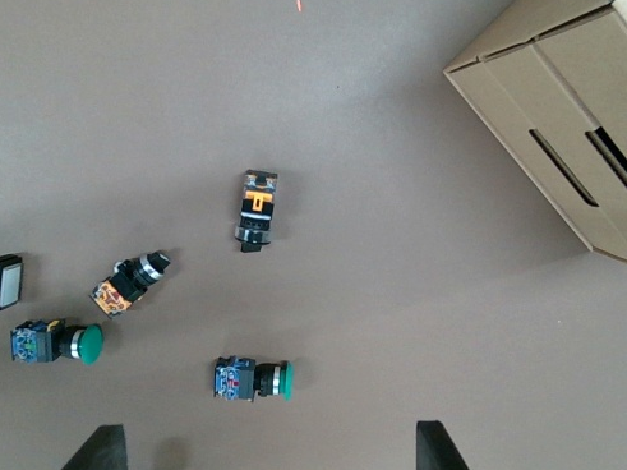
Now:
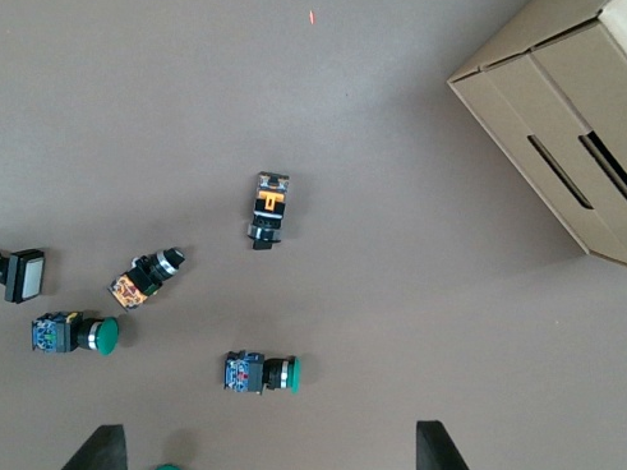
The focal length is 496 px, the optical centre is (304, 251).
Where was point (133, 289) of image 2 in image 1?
[116, 295]
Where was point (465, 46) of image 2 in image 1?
[462, 34]
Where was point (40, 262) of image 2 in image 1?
[17, 268]
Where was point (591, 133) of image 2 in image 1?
[599, 129]
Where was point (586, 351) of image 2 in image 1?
[589, 351]
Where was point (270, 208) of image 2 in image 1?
[258, 209]
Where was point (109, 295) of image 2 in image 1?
[91, 302]
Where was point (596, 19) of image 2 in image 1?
[610, 6]
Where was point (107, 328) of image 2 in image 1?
[91, 336]
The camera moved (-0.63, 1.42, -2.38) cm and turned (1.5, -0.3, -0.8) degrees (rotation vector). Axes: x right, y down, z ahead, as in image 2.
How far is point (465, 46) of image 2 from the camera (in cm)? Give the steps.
In image 1: (462, 34)
Lens distortion: small
Without the rotation = (462, 34) rotated by (-1.5, 0.3, 0.8) degrees = (466, 51)
Disparity in y = 51 - 46 = 5 px, too small to triangulate
Depth by eye: about 48.4 cm
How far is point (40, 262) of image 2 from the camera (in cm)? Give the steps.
In image 1: (17, 268)
Lens distortion: small
Without the rotation = (17, 268) rotated by (-1.5, 0.3, 0.8) degrees = (20, 277)
Disparity in x = 20 - 40 = -20 px
Pixels from centre = 20 - 304 = -284 px
Depth = (focal length * move right - pixels from centre * move ahead) / disparity = (496 * (-0.63) - (-284) * (-2.38)) / (-20) = (-312.48 - 675.92) / (-20) = -988.4 / (-20) = 49.4 cm
